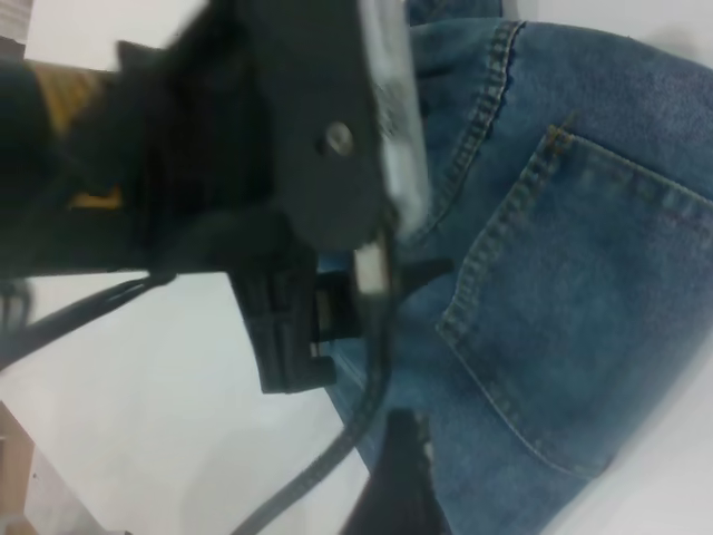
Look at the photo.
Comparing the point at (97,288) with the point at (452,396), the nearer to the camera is the point at (452,396).
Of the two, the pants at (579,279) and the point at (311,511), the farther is the point at (311,511).
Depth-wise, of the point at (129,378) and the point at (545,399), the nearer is the point at (545,399).
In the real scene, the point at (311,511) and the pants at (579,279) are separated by 241 millimeters, point to point.
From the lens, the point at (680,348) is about 268 millimeters away.
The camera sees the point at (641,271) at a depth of 267 millimeters.
